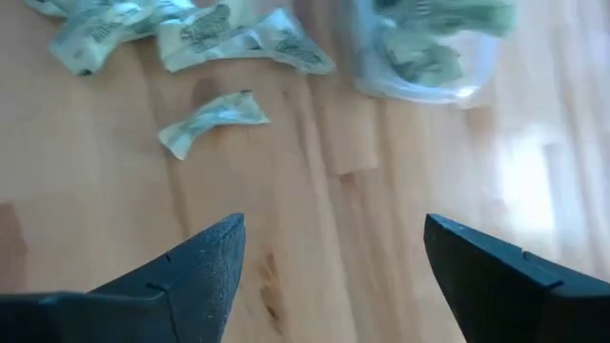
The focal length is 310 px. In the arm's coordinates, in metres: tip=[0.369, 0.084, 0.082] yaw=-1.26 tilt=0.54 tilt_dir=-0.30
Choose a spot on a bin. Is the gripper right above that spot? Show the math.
Bin: pixel (424, 51)
Where the gripper would land: (280, 212)
Gap right in the picture: about 0.087 m
Gap up in the picture: about 0.103 m
Picture right, in the arm's axes = (cos(yaw), sin(yaw)) = (cos(-1.26), sin(-1.26)) = (0.306, -0.952)
Picture up, in the arm's axes = (-sin(yaw), cos(yaw)) = (0.952, 0.306)
Move = gap right * picture right + gap up * picture up = 0.087 * (0.306, -0.952) + 0.103 * (0.952, 0.306) = (0.125, -0.051) m
New position = tip + move = (0.369, 0.084) + (0.125, -0.051) = (0.494, 0.033) m
Distance to move = sqrt(0.125^2 + (-0.051)^2) = 0.135 m
Lined up (within 0.02 m)? 0.135 >= 0.02, so no
